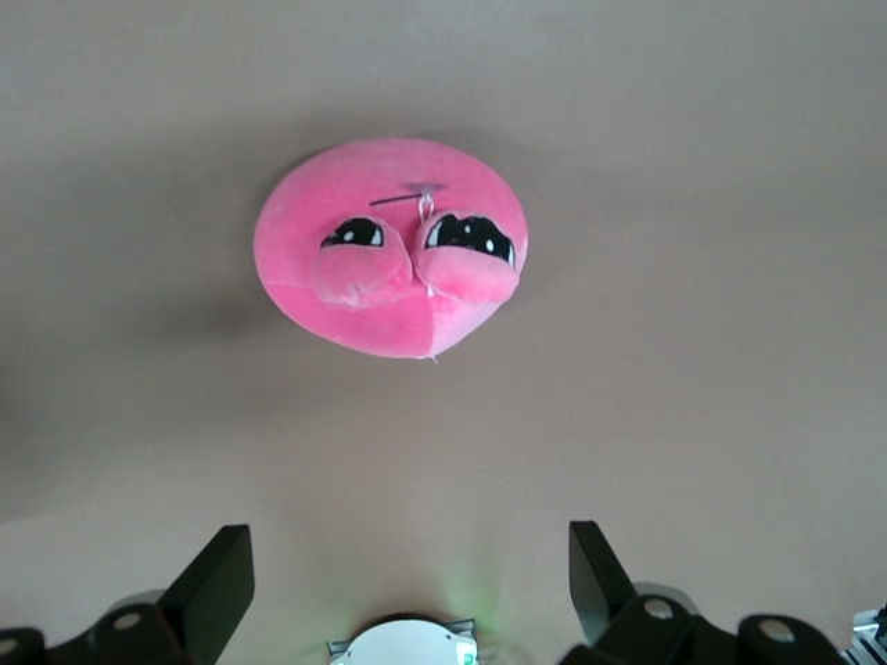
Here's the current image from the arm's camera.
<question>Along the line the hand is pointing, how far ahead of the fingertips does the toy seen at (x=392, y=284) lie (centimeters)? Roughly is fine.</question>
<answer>~10 centimeters.</answer>
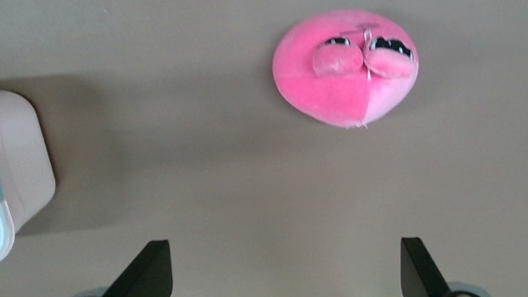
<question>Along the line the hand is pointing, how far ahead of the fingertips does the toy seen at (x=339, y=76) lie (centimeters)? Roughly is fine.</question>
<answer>~26 centimeters.</answer>
